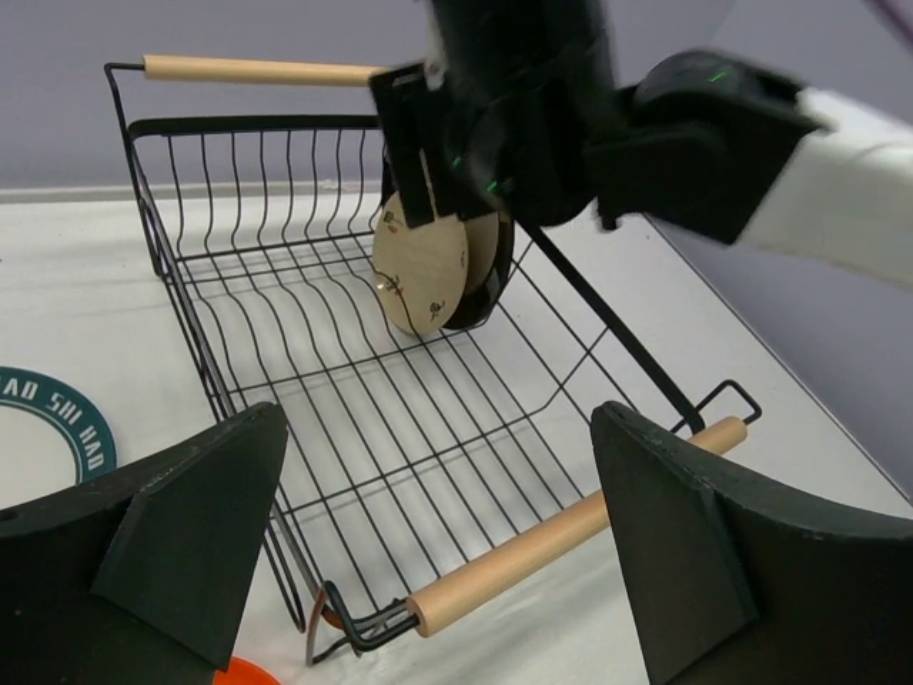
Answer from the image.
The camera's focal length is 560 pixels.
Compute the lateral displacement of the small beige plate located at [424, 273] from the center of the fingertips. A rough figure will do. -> 1in left.
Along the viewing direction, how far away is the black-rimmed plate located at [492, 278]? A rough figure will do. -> 20in.
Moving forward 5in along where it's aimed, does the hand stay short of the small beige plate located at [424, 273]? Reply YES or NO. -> YES.
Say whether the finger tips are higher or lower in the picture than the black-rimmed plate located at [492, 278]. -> Lower.
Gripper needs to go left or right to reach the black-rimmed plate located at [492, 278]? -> Right.
